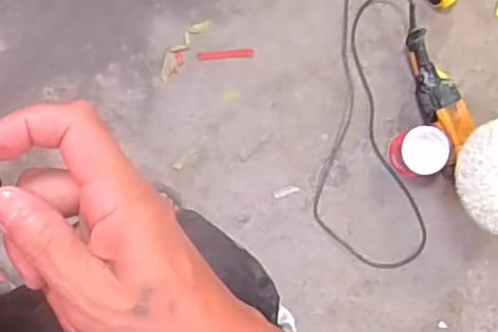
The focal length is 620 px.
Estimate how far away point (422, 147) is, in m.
1.35
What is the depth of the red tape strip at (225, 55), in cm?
138.5
